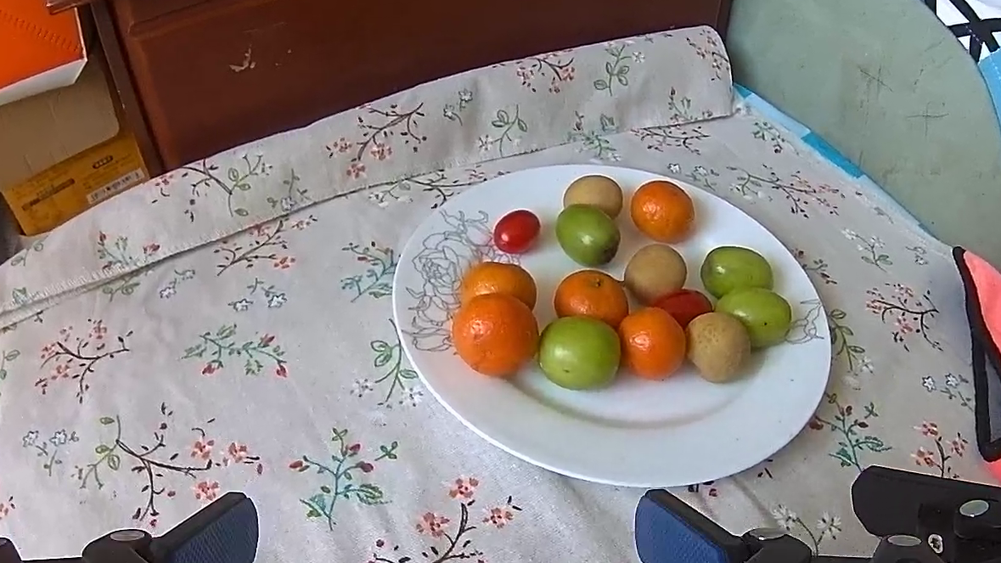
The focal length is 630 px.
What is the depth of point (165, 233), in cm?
32.3
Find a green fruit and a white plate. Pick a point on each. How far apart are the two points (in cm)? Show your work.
Green fruit: at (582, 351), depth ≈ 23.4 cm
White plate: at (633, 432), depth ≈ 23.4 cm
Gap across the image ≈ 3.7 cm
Depth gap = 23.4 - 23.4 = 0.0 cm
Total distance = √(gap across the image² + depth gap²) = √(3.7² + 0.0²) = 3.7 cm
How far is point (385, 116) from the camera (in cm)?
34.6
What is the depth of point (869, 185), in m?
0.364
